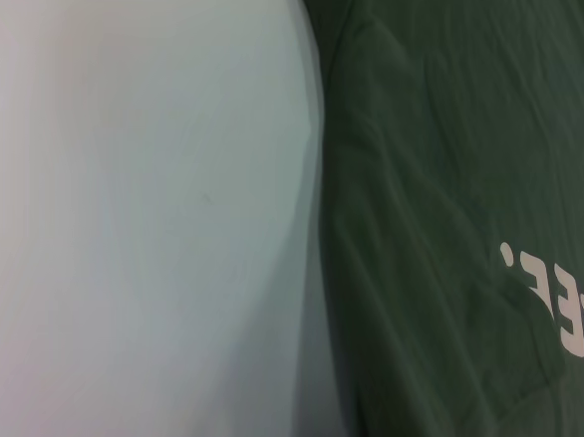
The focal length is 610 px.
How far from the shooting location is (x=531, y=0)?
0.456m

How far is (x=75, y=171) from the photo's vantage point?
0.163 metres

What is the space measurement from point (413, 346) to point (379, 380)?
0.085 ft

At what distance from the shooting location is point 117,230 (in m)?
0.168

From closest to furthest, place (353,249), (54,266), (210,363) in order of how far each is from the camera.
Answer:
(54,266) → (210,363) → (353,249)

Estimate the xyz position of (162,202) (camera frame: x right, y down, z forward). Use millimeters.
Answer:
(-38, -5, 181)

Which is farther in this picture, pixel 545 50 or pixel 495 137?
pixel 545 50

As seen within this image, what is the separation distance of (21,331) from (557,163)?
1.193 ft

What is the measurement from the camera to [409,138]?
10.97 inches

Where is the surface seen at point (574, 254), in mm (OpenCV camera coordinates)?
(180, 23, 391)

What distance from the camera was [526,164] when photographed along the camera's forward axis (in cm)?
37.1

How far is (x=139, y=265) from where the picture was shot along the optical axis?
0.556ft

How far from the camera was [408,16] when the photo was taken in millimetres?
314

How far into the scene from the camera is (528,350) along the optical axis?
29.3 centimetres

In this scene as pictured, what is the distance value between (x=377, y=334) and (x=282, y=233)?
0.051 m

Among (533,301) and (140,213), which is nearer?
(140,213)

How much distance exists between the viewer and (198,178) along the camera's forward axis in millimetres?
193

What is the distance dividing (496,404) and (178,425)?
162mm

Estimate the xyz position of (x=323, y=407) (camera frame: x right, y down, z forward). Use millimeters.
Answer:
(11, 64, 206)

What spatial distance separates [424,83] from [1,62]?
0.203 meters

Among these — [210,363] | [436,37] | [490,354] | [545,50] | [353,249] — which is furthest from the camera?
[545,50]

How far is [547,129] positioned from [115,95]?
0.323m

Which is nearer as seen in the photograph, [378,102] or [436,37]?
[378,102]
